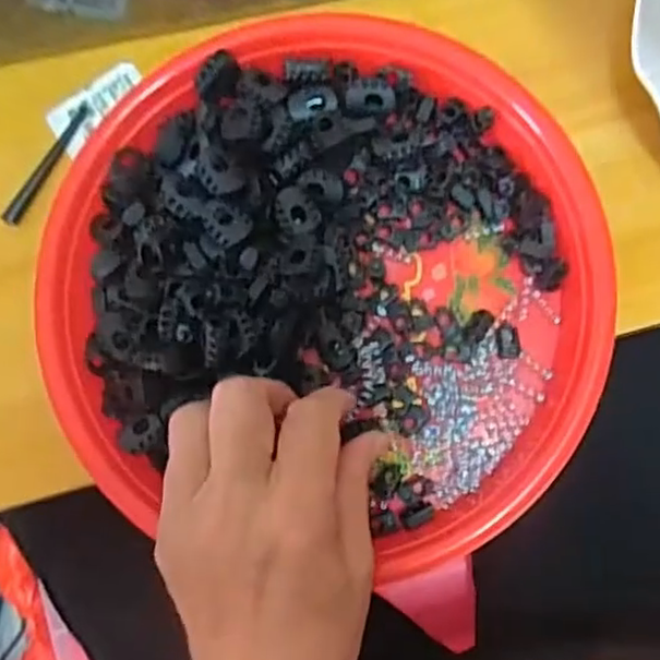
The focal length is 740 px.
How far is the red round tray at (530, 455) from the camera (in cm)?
32.0
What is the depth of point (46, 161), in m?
0.343
